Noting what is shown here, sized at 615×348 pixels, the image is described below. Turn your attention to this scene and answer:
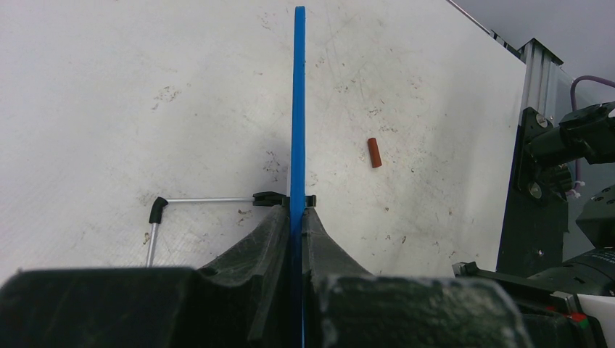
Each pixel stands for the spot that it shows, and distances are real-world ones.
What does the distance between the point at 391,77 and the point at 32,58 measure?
17.62 inches

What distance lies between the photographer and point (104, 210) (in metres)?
0.29

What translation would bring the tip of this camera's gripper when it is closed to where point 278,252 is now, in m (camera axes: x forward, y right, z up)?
(-0.057, -0.003, -0.005)

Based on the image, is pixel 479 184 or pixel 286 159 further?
pixel 479 184

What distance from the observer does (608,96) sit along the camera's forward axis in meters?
0.70

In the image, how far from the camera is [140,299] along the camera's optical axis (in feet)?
0.10

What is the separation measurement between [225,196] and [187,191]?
0.04 meters

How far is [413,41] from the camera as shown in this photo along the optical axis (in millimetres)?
539

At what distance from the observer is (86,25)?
34.1 centimetres

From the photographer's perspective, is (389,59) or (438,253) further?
(389,59)

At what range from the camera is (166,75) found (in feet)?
1.17

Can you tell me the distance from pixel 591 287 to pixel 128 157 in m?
0.39

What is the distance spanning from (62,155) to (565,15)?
887 millimetres

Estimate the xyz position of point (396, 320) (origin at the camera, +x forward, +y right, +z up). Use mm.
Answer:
(31, 9, -14)

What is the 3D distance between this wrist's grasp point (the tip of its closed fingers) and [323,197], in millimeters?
234

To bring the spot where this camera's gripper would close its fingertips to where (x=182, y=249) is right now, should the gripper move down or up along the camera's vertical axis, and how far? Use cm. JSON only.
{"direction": "down", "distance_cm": 5.3}

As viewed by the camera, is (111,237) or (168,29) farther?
(168,29)

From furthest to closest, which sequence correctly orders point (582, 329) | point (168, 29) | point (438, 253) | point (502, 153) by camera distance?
point (502, 153), point (438, 253), point (168, 29), point (582, 329)

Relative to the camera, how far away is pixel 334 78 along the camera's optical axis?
0.45 meters

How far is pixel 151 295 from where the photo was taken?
1.27 inches

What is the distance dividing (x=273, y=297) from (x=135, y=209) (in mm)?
277

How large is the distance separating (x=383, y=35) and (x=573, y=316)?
0.47 metres

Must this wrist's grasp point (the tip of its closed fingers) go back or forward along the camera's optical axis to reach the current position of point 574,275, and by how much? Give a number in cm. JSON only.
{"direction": "forward", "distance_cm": 6.6}

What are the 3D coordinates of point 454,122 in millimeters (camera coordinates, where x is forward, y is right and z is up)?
(513, 244, 92)

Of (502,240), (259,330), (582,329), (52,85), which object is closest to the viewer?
(259,330)

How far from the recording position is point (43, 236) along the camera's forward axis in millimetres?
269

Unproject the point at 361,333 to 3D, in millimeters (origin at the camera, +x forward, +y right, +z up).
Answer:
(30, 5, -15)
